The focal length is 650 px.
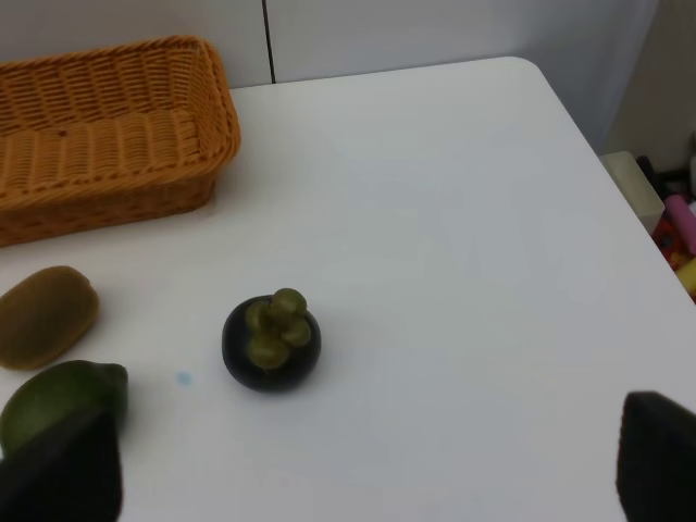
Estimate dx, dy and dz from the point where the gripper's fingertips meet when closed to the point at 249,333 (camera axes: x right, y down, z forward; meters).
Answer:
(-0.065, 0.012, 0.285)

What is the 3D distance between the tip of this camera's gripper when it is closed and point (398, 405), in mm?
312

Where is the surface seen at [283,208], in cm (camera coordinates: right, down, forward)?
(-5.4, -4.8, 55.1)

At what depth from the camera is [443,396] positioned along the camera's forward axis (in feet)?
1.401

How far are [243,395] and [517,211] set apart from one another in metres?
0.269

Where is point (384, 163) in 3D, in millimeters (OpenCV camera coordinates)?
(34, -91, 586)

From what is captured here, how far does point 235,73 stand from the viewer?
25.72 inches

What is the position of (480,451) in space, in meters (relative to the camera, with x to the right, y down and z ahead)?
(0.081, 0.114, 0.401)

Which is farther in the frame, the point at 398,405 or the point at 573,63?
the point at 573,63

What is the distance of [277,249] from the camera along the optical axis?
52.0 centimetres

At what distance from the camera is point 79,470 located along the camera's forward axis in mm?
104

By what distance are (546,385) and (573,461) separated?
2.09 inches

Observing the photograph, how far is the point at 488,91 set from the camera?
65.6cm

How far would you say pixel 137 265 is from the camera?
0.512 metres

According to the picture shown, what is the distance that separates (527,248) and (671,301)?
0.107 m

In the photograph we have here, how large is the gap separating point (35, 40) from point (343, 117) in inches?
11.19

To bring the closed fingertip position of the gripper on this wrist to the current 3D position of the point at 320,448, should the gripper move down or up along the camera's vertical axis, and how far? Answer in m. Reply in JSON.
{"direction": "down", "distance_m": 0.083}

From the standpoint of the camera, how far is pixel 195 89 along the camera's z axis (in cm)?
59.9

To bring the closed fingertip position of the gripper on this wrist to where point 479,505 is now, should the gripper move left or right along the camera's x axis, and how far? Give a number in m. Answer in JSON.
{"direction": "right", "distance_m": 0.071}

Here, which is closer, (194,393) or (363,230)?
(194,393)

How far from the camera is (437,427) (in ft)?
1.353

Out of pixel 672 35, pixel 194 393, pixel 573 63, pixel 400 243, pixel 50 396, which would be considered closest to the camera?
pixel 50 396

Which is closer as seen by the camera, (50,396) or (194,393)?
(50,396)

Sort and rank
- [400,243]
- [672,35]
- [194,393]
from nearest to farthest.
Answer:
[194,393] < [400,243] < [672,35]

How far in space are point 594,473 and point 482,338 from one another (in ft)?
0.364

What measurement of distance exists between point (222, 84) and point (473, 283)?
260 millimetres

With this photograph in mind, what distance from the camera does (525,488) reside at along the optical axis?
1.260ft
